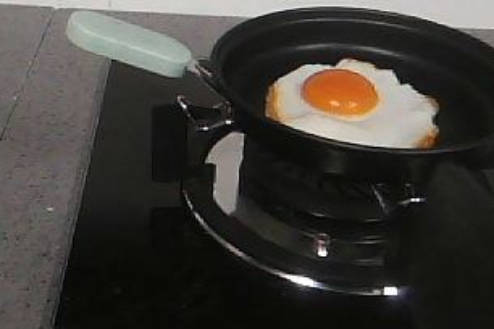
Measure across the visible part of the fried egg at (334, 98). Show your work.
Physical size ≈ 8.7 cm
Edge pixels: (269, 89), (435, 112)
Size in pixels = sqrt((435 - 269)^2 + (112 - 89)^2) = 168 px
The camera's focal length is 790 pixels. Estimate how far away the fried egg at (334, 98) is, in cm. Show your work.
Depth = focal length * physical size / size in pixels = 790 * 8.7 / 168 = 40.9 cm
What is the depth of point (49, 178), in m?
0.479
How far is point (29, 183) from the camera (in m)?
0.475
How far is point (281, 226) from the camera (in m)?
0.423
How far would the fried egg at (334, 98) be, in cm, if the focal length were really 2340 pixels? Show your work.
Depth = focal length * physical size / size in pixels = 2340 * 8.7 / 168 = 121.2 cm
